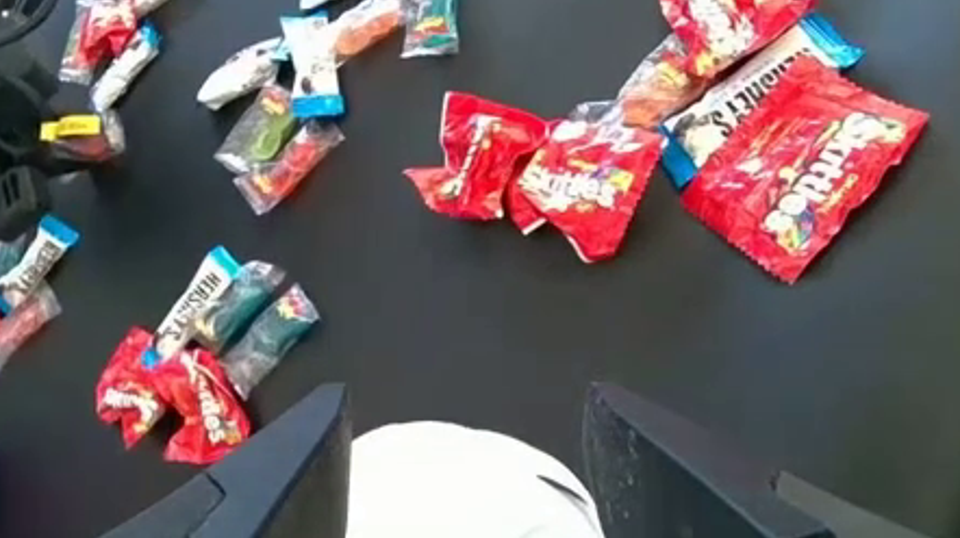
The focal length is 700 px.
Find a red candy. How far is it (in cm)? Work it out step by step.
Position in the image: (804, 159)
Edge pixels: (732, 244), (864, 91)
Apparent size = √((864 - 732)² + (244 - 91)²) = 202 px
Physical size ≈ 8.2 cm
Distance from the camera = focal length × physical size / apparent size = 700 × 8.2 / 202 = 28.4 cm
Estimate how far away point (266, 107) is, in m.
0.488
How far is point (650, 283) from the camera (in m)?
0.334
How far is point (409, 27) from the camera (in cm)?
44.8
